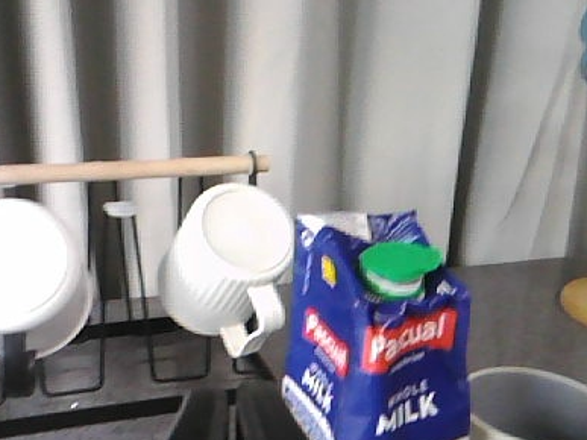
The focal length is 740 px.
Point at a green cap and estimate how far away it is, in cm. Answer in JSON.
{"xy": [395, 267], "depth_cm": 32.1}
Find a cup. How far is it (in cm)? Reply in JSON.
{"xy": [546, 431], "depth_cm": 43.1}
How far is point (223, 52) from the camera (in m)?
0.674
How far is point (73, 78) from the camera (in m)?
0.613
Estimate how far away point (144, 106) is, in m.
0.641
